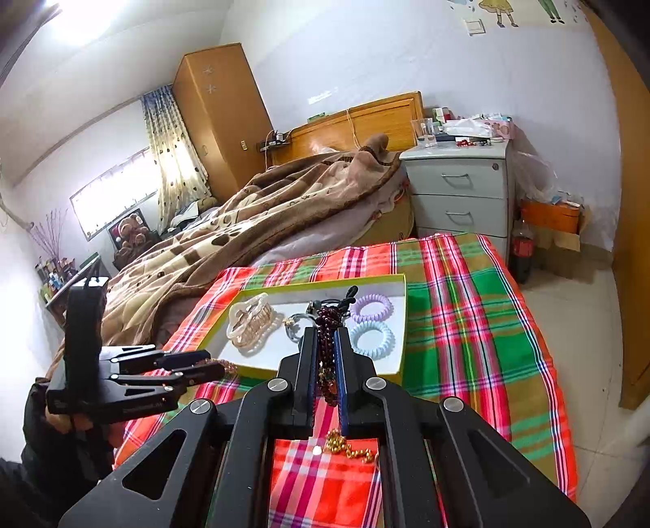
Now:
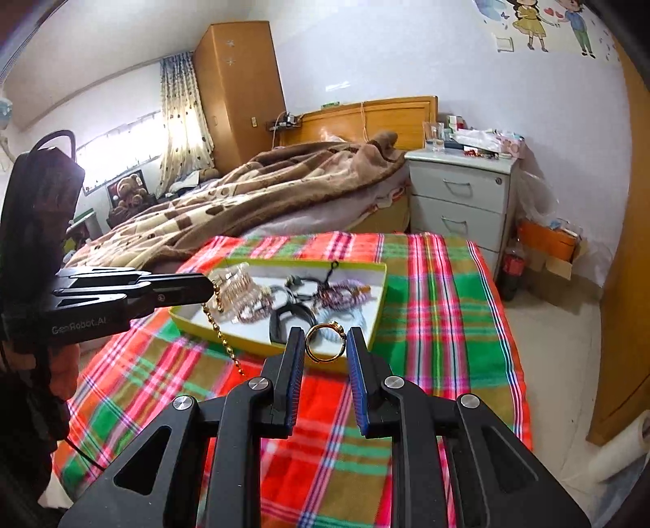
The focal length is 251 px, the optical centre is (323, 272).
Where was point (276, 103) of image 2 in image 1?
[263, 123]
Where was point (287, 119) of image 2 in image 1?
[275, 137]
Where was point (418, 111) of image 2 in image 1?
[404, 109]
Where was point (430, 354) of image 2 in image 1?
[460, 357]
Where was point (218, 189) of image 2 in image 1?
[220, 218]
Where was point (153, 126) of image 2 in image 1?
[144, 163]
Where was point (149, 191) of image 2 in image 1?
[150, 228]
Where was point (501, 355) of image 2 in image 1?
[528, 346]
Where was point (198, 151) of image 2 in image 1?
[193, 182]
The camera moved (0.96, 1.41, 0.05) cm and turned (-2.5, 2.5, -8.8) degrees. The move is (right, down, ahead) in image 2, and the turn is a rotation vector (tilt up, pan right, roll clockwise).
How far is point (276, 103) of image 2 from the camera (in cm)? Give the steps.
Same point in image 1: (263, 123)
Lens distortion: too large to triangulate
Depth ≈ 185.5 cm
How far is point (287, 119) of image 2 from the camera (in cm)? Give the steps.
Same point in image 1: (275, 137)
Lens distortion: too large to triangulate
Depth ≈ 176.3 cm
